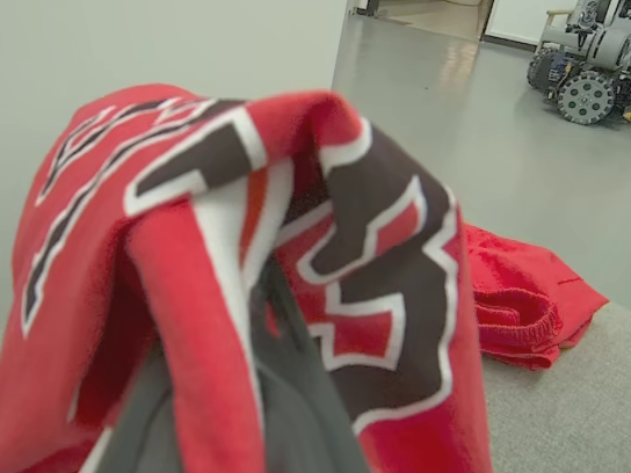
Q: Which is closer to the camera if you compare the spot at pixel (198,68) and the spot at pixel (100,36)?
A: spot at pixel (100,36)
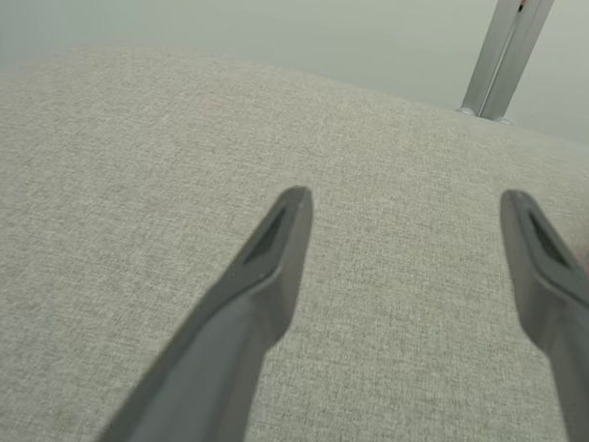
Q: Which is closer to the camera if you compare the spot at pixel (254,327) and the spot at pixel (544,178)?
A: spot at pixel (254,327)
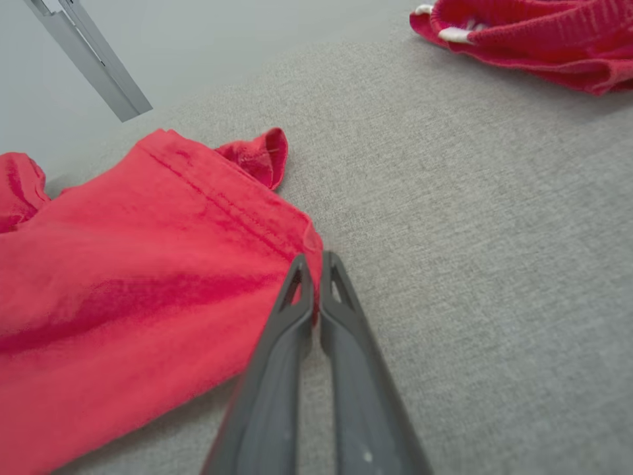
Q: Which is closer to the camera if you compare the spot at pixel (157,30) and the spot at pixel (14,404)?
A: spot at pixel (14,404)
